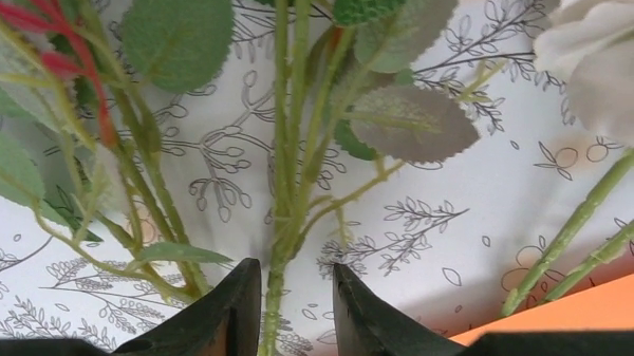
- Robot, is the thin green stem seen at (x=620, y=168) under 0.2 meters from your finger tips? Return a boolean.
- true
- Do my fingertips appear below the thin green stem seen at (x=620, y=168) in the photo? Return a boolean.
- true
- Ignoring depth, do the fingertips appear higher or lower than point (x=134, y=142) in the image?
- lower
